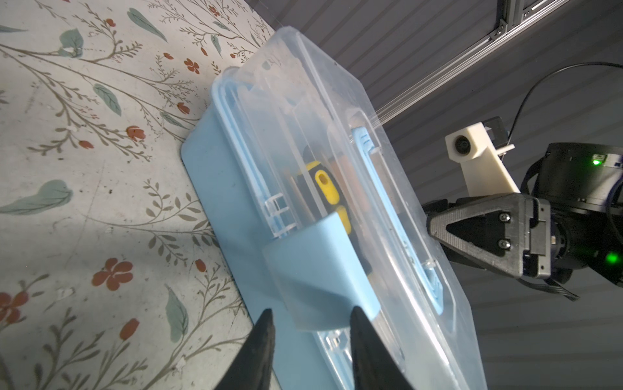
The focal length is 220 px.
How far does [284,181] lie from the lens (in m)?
0.135

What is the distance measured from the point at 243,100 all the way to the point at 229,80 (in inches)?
0.64

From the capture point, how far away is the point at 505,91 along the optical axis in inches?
23.84

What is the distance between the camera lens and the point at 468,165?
9.57 inches

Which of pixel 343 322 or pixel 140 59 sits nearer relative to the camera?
pixel 343 322

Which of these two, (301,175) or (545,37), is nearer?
(301,175)

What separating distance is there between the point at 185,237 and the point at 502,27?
86.3 centimetres

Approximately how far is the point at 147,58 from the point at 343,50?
0.505 m

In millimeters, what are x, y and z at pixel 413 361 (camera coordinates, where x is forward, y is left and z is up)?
(112, -52, -79)

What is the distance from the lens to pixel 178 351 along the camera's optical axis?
0.429ft

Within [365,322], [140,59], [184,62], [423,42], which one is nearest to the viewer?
[365,322]

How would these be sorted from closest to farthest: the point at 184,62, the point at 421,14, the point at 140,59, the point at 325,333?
the point at 325,333
the point at 140,59
the point at 184,62
the point at 421,14

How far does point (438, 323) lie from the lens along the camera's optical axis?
0.114 m

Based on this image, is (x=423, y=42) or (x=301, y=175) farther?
(x=423, y=42)

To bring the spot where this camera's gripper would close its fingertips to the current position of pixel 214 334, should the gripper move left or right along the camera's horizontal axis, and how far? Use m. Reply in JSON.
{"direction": "left", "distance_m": 0.066}

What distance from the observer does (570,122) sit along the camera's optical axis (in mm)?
516

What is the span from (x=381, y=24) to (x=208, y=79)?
0.488 metres

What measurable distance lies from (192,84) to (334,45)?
0.454 m

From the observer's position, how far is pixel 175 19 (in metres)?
0.238

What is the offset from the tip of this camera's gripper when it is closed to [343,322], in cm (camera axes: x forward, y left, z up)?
(0.2, -1.5, -0.2)

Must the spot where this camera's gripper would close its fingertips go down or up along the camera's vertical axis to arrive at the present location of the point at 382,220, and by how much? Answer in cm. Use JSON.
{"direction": "up", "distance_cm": 3.8}

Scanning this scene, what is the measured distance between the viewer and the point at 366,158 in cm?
13.2

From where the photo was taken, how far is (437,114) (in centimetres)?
70.6

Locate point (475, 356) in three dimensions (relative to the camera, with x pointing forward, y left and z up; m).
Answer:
(0.144, -0.108, -0.099)

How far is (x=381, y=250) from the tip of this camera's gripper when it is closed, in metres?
0.048

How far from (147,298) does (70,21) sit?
0.190 m

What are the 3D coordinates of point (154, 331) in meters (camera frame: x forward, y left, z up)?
(0.126, 0.091, -0.073)
